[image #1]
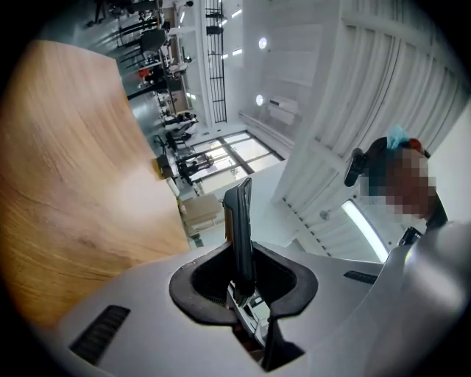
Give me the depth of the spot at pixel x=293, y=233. It's roughly 2.67 m from the lens.
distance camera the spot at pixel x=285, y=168 Roughly 2.26 m from the viewpoint.
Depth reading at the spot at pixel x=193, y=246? 2.38 m or so.
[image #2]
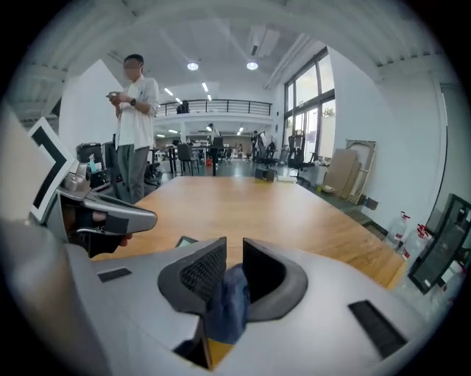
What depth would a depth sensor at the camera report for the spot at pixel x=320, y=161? Depth: 2.93 m.
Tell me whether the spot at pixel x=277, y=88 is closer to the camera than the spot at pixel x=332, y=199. No.
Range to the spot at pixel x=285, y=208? I'd estimate 0.47 m.
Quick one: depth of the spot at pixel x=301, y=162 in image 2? Roughly 2.19 m from the viewpoint.
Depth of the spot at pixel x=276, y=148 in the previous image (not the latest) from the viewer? Roughly 5.08 m from the viewpoint.
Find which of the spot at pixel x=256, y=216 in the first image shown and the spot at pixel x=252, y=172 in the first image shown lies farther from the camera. The spot at pixel x=252, y=172 in the first image shown lies farther out.
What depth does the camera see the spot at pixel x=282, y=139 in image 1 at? 4.56 m or so.
